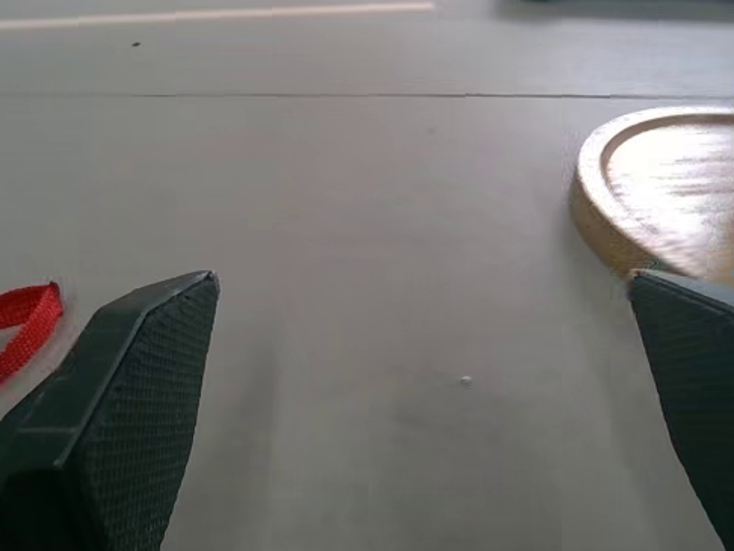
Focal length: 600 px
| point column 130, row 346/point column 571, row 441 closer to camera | point column 130, row 346 |
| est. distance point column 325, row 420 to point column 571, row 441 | 49 mm |
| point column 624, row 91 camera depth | 261 mm |
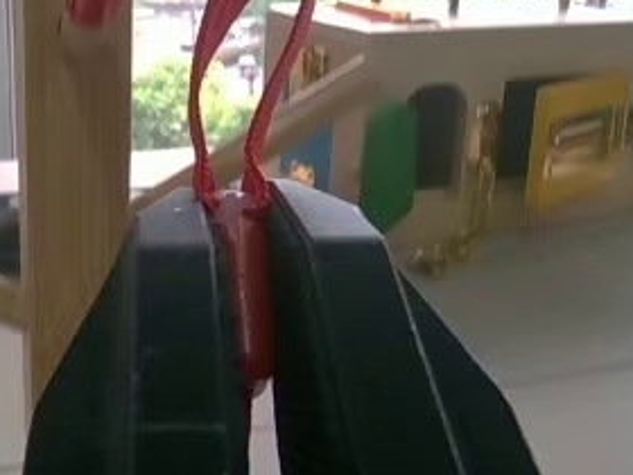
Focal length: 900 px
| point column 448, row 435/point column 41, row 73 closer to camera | point column 448, row 435 |
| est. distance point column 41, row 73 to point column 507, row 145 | 417 mm |
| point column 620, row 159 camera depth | 603 mm |
